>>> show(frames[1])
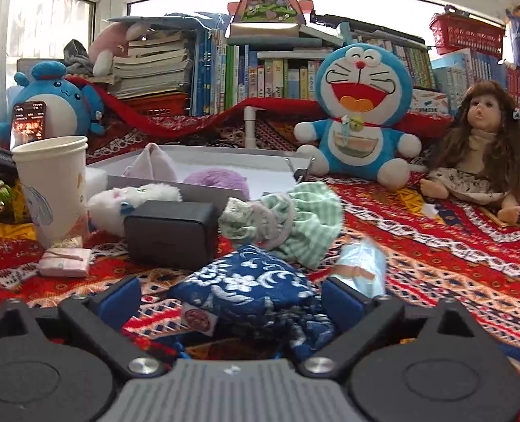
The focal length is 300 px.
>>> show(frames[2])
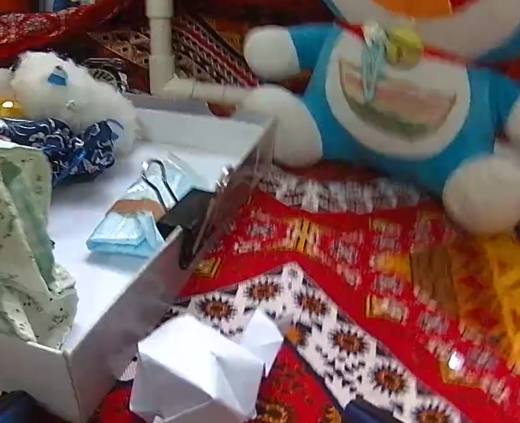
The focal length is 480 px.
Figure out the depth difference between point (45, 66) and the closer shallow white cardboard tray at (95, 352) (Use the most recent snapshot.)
About 14.0 cm
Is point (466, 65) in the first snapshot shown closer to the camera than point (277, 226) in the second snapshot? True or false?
False
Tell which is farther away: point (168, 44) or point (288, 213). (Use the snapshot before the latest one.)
Point (168, 44)
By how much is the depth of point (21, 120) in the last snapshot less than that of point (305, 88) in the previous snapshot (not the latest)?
41.3 cm
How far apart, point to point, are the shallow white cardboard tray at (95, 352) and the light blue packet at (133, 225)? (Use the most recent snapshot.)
About 8.9 cm
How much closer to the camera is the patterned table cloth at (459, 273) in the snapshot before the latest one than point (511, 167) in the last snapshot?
4.5 cm
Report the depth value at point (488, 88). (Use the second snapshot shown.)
About 28.1 cm
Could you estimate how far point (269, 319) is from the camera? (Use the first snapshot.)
About 11.8 cm
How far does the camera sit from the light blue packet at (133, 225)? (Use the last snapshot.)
About 21.6 cm
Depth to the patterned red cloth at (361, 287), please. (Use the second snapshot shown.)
About 21.8 cm
